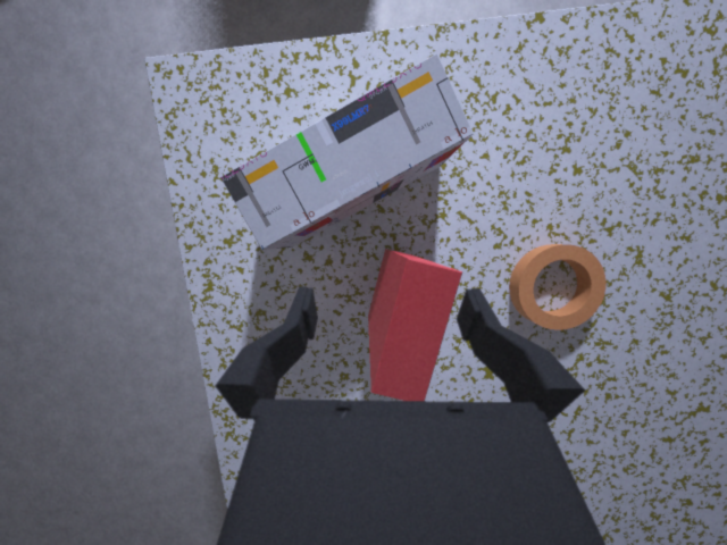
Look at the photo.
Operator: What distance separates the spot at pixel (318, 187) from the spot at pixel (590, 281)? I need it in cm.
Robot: about 36.6 cm
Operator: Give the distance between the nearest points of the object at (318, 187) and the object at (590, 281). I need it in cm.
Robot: about 16.9 cm
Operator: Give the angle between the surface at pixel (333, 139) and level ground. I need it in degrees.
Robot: about 0°
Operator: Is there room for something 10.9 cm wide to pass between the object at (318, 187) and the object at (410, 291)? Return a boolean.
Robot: false
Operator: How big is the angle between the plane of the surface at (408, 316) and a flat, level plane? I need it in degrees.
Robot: about 0°
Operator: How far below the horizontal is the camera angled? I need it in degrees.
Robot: about 83°
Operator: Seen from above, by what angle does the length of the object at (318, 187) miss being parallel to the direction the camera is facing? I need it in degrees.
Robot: about 59°
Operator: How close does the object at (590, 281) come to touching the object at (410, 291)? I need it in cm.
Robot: about 14.2 cm
